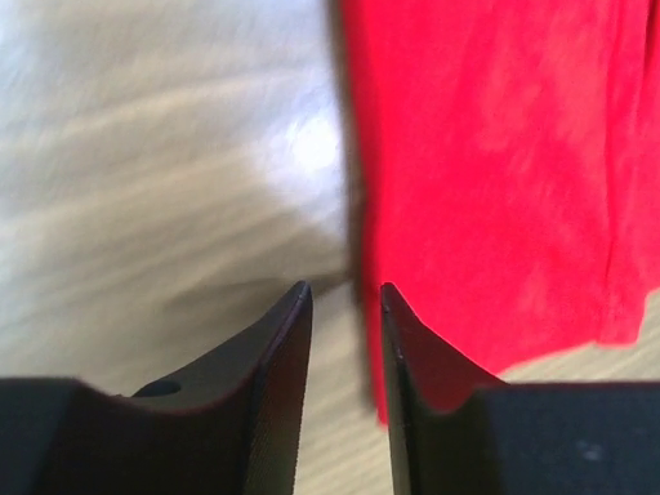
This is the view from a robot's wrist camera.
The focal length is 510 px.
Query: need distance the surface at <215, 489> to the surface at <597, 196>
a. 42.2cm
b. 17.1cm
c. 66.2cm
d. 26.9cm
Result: b
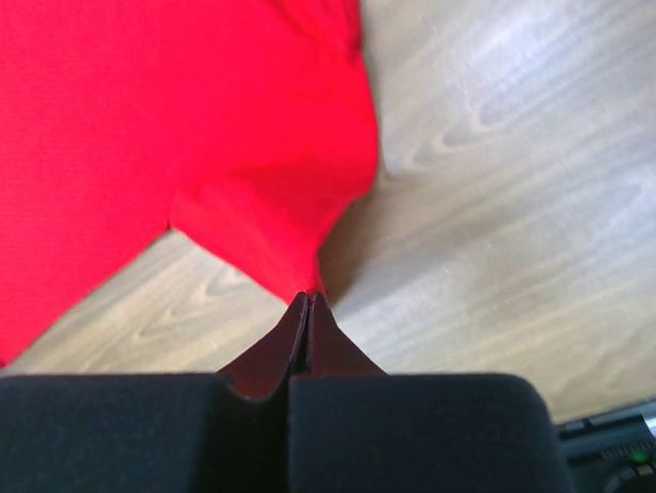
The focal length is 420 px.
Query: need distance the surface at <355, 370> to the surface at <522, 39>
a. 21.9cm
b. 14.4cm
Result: a
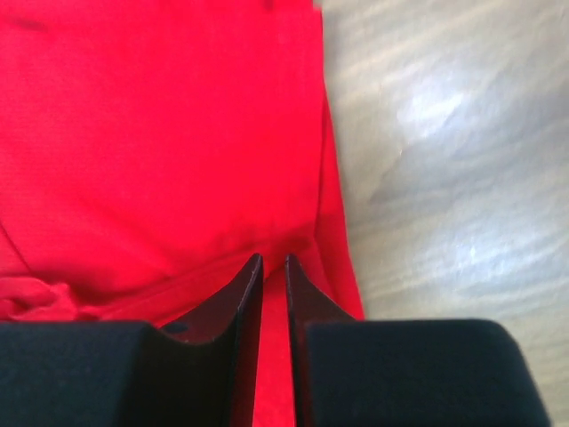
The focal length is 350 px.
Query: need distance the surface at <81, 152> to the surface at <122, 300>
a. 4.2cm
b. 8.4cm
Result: b
